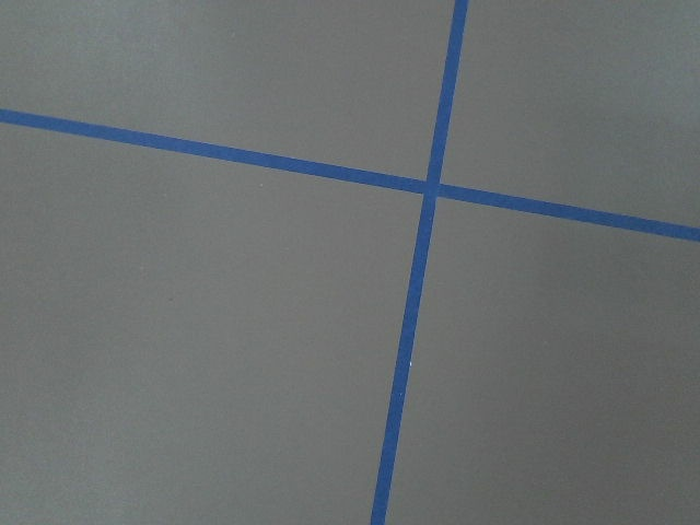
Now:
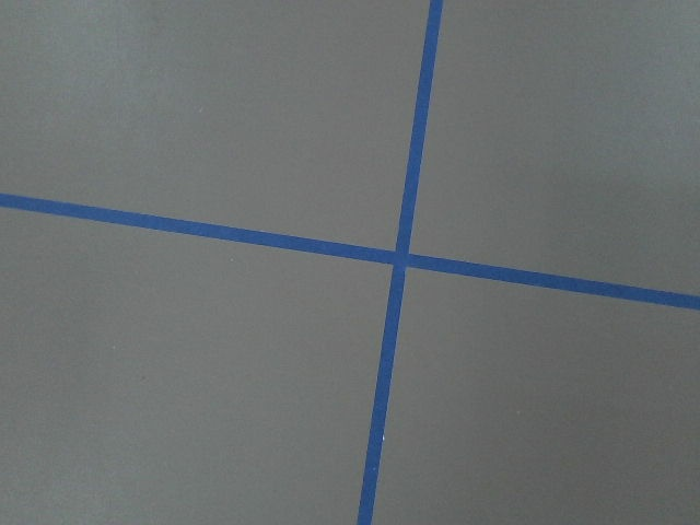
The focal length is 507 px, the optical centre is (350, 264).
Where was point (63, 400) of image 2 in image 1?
[90, 321]
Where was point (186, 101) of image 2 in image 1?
[218, 25]
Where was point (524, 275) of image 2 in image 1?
[554, 207]
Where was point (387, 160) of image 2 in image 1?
[420, 89]
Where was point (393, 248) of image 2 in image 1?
[423, 178]
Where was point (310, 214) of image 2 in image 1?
[341, 142]
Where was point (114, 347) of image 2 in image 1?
[142, 269]
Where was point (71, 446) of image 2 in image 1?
[97, 367]
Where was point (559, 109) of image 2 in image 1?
[593, 44]
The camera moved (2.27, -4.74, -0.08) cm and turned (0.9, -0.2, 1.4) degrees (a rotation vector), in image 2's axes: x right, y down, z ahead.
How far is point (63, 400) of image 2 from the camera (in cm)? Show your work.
In image 1: (90, 321)
Lens distortion: small
Corrected for the turn = (90, 321) rotated by (-0.9, 0.2, -1.4) degrees = (93, 335)
Disparity in y = 335 - 400 = -65 px
Pixels from centre = 335 - 264 = 71 px
Depth = (focal length * move down - pixels from centre * move ahead) / disparity = (507 * (-4.74) - 71 * (-0.08)) / (-65) = (-2403.18 - (-5.68)) / (-65) = -2397.5 / (-65) = 36.9 cm
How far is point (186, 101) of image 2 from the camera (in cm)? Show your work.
In image 1: (218, 25)
Lens distortion: small
Corrected for the turn = (218, 25) rotated by (-0.9, 0.2, -1.4) degrees = (215, 38)
Disparity in y = 38 - 101 = -63 px
Pixels from centre = 38 - 264 = -226 px
Depth = (focal length * move down - pixels from centre * move ahead) / disparity = (507 * (-4.74) - (-226) * (-0.08)) / (-63) = (-2403.18 - 18.08) / (-63) = -2421.26 / (-63) = 38.4 cm
